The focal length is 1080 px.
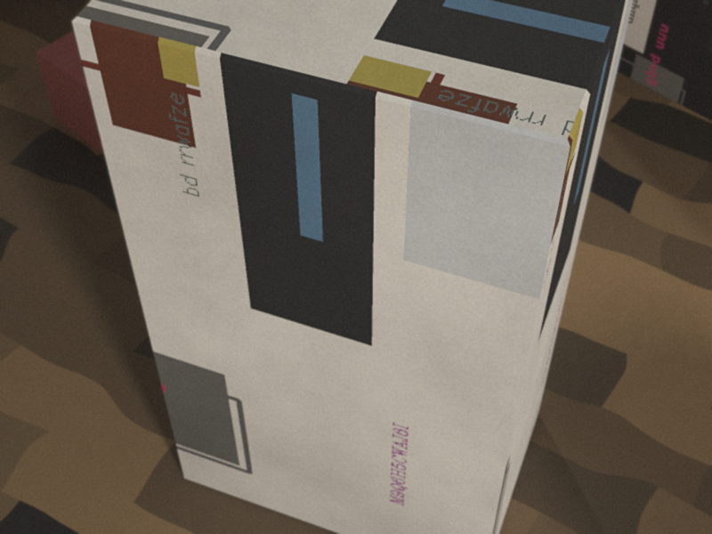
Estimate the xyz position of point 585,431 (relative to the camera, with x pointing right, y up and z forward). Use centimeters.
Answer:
(7.3, -5.2, 34.5)

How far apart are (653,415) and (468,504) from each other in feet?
0.318

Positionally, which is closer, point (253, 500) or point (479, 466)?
point (479, 466)

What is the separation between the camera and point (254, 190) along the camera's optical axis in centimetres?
21.9

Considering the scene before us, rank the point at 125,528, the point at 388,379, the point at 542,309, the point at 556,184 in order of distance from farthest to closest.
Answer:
the point at 125,528, the point at 388,379, the point at 542,309, the point at 556,184

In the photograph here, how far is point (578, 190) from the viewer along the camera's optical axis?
22.9cm

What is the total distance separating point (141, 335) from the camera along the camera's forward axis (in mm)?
370

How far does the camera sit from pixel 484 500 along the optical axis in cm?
27.5

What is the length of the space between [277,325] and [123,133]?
0.194ft

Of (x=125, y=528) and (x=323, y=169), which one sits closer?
(x=323, y=169)

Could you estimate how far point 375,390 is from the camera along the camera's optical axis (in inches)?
10.11

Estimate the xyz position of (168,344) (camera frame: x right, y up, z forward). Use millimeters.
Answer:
(-48, -20, 277)

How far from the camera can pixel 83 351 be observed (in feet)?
1.199

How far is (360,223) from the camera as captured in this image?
21.5 cm

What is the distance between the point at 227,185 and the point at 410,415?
76 mm

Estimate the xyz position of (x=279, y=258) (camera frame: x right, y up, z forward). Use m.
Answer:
(-0.016, 0.002, 0.233)

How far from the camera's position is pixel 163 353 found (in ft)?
0.924

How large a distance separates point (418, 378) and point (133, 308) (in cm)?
16.1

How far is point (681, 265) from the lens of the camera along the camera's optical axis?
1.279ft

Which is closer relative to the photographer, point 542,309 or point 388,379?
point 542,309

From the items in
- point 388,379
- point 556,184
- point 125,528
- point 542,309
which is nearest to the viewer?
point 556,184

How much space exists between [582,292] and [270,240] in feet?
0.596

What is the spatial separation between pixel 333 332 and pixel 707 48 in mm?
246
